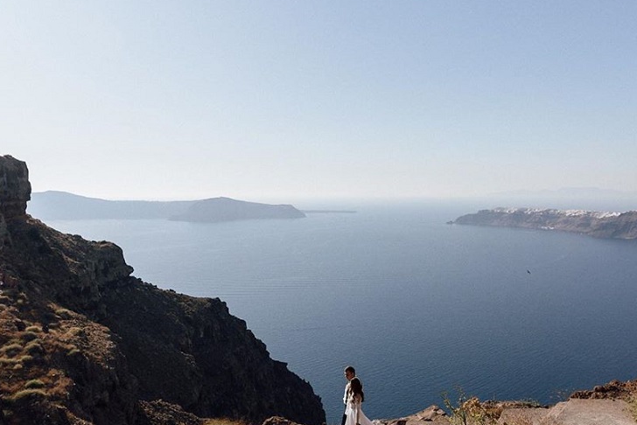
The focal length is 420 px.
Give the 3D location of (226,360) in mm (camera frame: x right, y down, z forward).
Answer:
(-12343, 19774, 54548)

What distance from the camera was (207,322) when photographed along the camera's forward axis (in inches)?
2251

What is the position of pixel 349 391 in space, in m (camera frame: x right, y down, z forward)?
(0.68, 4.04, 9.30)

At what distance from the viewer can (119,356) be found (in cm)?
3036

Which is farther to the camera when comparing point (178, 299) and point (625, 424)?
point (178, 299)

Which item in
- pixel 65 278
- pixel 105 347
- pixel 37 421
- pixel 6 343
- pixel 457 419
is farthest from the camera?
pixel 65 278

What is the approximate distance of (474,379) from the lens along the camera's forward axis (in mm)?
71023

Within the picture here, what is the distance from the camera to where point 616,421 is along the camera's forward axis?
1126cm

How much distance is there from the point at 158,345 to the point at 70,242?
19774 millimetres

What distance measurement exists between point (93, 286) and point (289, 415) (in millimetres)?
29703

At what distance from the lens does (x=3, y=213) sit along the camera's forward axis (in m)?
40.9

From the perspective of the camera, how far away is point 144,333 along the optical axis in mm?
45622

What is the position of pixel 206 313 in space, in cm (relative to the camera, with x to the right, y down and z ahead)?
(-1614, 1451, 5870)

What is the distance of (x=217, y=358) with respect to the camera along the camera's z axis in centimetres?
5409

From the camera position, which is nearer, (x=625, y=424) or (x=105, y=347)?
(x=625, y=424)

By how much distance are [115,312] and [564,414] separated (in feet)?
156

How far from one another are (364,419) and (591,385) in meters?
74.1

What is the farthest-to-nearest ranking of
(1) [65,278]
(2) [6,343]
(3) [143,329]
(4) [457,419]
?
(3) [143,329]
(1) [65,278]
(2) [6,343]
(4) [457,419]

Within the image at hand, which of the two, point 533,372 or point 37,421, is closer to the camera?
point 37,421

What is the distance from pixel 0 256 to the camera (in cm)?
3470

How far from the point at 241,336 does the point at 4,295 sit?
36.1 metres

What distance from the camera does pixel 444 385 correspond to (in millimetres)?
69732

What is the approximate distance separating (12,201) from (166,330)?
21599 mm
